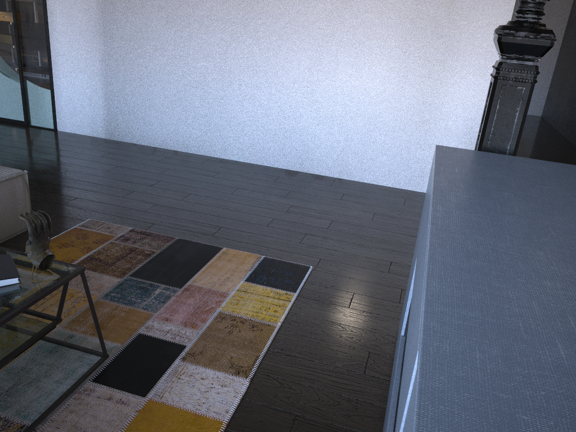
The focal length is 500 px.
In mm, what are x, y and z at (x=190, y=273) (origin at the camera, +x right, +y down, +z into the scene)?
(-489, 275, 2516)

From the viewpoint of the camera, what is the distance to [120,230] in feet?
9.57

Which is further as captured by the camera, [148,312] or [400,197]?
[400,197]

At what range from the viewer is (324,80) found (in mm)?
4072

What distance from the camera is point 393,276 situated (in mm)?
2704

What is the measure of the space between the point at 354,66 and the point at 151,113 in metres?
1.92

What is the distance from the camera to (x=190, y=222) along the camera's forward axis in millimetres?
3139

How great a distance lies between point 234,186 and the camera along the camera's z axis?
3864 mm

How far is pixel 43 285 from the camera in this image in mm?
1554

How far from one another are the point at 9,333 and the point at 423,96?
10.8 ft

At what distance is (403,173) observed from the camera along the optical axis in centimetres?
415

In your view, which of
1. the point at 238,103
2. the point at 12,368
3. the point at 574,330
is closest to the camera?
the point at 574,330

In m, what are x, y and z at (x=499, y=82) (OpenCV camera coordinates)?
(0.83, -0.54, 1.96)

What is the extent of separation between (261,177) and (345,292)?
1.86 m

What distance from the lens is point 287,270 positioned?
2.64 m

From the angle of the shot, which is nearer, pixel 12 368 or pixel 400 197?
pixel 12 368

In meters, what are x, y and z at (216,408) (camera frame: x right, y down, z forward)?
(-0.24, 0.64, 1.68)

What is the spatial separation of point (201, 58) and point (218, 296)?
2.66m

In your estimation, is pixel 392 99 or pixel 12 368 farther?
pixel 392 99

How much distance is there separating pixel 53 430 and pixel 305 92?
10.6 ft

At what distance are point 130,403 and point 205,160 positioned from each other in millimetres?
3022

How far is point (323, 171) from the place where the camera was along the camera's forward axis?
4341 millimetres

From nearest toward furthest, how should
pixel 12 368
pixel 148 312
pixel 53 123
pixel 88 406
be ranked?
pixel 88 406
pixel 12 368
pixel 148 312
pixel 53 123
